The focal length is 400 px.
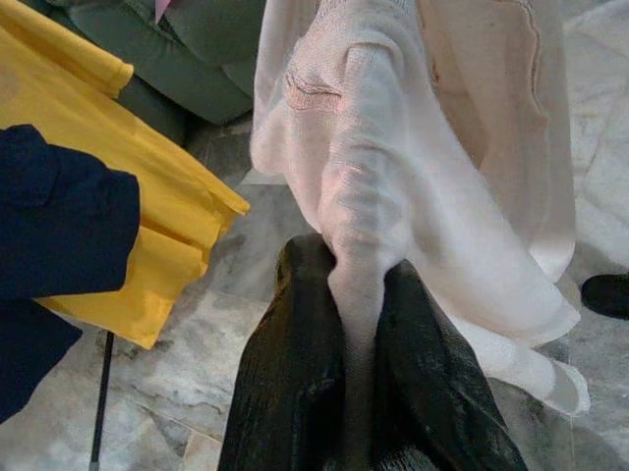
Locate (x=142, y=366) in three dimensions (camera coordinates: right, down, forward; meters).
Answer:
(-0.436, 0.329, 0.983)

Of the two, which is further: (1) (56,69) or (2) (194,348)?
(2) (194,348)

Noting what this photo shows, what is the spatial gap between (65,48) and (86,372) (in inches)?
33.70

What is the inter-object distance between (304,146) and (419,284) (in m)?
0.05

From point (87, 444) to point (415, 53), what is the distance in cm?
119.4

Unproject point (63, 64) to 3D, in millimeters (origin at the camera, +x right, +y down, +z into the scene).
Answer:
(-369, -249, 573)

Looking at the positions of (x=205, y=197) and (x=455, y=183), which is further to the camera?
(x=205, y=197)

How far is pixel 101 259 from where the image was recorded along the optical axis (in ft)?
1.93

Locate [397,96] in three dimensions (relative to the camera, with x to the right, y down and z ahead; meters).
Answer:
(0.018, -0.031, 0.088)

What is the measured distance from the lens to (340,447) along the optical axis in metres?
0.06

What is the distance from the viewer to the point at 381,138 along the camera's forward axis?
8.1 centimetres

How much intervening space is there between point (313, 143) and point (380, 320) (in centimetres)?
5.7

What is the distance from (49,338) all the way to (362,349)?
2.239ft

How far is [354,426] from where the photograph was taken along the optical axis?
0.06 meters

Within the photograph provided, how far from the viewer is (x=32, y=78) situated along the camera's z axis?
1.766ft

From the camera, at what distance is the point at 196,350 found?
3.036ft

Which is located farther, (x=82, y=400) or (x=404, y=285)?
(x=82, y=400)

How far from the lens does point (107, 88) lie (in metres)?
0.64

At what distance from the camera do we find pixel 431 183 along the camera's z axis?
104 mm

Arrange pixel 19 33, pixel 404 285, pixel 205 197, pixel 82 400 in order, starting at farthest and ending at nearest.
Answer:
1. pixel 82 400
2. pixel 205 197
3. pixel 19 33
4. pixel 404 285

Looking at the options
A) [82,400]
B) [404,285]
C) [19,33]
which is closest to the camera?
[404,285]

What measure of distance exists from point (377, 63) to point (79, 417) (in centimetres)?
123.2

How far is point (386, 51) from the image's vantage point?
0.09 m
